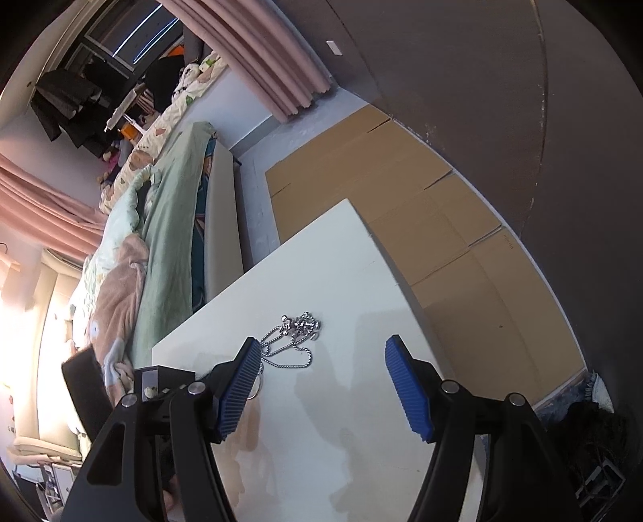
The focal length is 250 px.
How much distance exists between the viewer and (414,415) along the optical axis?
74mm

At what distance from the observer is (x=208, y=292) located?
65.0 cm

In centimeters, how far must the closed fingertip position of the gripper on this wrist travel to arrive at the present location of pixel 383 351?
7.3

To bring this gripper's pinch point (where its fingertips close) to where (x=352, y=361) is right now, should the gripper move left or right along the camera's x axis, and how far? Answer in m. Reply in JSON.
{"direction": "right", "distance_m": 0.024}

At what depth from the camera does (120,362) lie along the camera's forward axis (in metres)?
0.41

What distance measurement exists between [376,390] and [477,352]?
1.516 ft

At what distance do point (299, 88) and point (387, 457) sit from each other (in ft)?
5.32

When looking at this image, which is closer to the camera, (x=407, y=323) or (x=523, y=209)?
(x=407, y=323)

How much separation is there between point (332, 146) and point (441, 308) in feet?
2.89

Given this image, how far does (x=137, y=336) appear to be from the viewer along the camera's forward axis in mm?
458

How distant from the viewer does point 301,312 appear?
0.778 ft

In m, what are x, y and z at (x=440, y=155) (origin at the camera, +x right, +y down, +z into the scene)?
(0.420, -0.424, 0.726)

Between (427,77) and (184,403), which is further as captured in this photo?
(427,77)

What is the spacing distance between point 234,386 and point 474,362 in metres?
0.58

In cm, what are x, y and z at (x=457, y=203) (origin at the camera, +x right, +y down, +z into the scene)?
(41.0, -21.8, 64.3)

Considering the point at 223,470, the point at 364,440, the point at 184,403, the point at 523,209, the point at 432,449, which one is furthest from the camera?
the point at 523,209

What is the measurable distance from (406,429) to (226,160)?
1.50 metres

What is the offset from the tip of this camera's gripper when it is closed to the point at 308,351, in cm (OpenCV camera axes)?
(-1.3, 3.3, 8.9)

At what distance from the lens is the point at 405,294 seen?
193 mm

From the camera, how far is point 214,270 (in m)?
0.71

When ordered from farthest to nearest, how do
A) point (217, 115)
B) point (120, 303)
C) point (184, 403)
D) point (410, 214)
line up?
point (217, 115), point (410, 214), point (120, 303), point (184, 403)

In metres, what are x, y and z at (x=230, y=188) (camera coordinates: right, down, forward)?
(-0.458, -0.439, 1.134)

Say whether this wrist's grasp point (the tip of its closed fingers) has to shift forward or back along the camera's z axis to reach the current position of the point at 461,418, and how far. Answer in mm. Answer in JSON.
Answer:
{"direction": "back", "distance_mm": 72}

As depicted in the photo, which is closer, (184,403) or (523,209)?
(184,403)

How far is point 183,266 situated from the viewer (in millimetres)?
602

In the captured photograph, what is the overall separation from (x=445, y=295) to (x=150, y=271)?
2.537ft

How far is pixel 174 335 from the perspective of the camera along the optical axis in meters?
0.35
